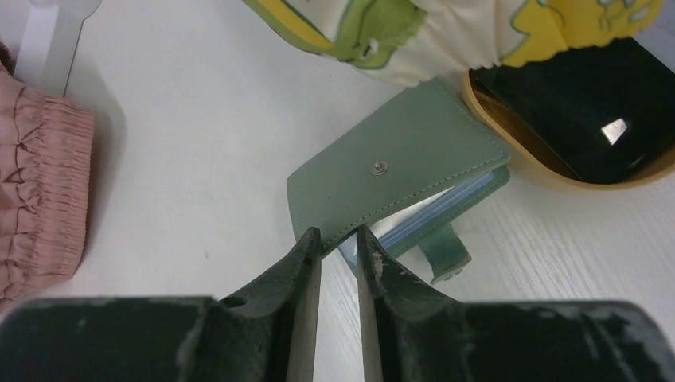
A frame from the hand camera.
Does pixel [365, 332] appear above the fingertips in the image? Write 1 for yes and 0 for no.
0
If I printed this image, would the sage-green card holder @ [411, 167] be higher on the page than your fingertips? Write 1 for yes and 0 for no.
1
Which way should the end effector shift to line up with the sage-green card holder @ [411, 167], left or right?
Right
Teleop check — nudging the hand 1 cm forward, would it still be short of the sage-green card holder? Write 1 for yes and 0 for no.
1
